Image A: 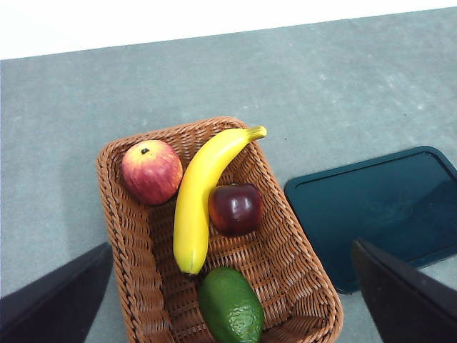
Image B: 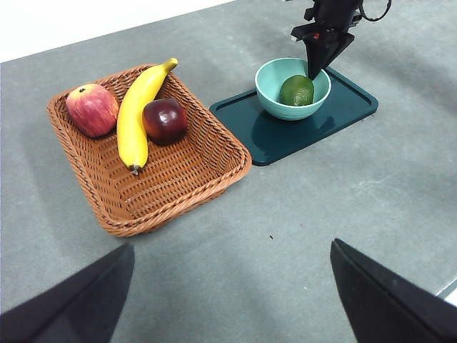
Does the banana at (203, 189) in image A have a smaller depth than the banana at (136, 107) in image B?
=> yes
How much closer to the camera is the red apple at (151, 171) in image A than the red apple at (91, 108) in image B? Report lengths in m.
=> 0.095 m
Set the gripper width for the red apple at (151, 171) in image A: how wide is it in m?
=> 0.068 m
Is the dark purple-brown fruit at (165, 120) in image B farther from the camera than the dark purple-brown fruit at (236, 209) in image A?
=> yes
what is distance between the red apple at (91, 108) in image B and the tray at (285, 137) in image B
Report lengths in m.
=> 0.293 m
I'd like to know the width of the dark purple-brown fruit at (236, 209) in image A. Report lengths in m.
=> 0.062 m
